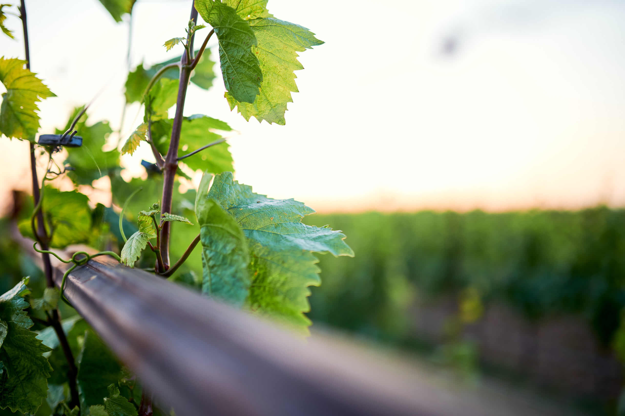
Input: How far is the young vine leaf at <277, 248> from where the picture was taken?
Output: 27.1 centimetres
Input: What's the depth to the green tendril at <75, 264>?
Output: 30.8 centimetres
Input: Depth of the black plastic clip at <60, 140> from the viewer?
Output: 34.4 centimetres
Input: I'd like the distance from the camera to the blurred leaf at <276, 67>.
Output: 32.9 centimetres
